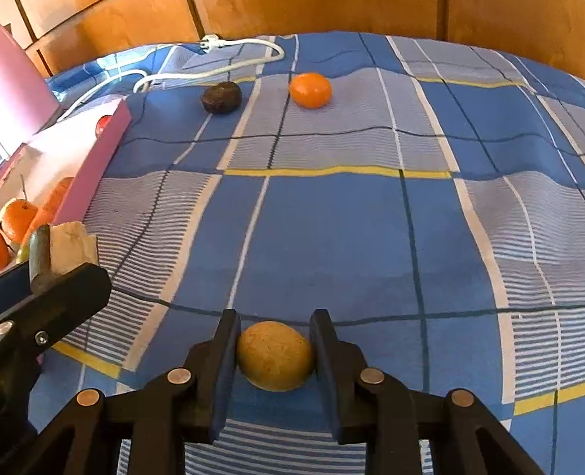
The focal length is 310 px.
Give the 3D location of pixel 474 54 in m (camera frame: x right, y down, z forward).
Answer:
(0.256, -0.251, 0.312)

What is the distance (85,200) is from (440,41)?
47.9 centimetres

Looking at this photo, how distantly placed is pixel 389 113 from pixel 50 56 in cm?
66.3

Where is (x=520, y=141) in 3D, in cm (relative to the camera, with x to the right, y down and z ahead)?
(19.5, -8.0, 19.8)

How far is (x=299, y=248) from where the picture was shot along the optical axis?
0.546 feet

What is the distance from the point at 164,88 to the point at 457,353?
372 millimetres

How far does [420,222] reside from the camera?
0.166m

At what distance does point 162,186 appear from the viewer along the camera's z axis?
0.217 meters

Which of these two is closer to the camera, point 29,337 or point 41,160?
point 29,337

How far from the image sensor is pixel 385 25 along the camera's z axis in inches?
14.47

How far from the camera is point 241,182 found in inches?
8.14

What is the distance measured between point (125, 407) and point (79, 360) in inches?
4.11

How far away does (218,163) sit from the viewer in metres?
0.225

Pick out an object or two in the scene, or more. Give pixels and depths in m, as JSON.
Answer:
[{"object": "yellowish fruit", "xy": [274, 362], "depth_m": 0.096}]

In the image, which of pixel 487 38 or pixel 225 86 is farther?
pixel 487 38

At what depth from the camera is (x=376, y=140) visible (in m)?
0.217

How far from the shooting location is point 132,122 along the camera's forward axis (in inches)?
11.45

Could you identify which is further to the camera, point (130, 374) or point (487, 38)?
point (487, 38)
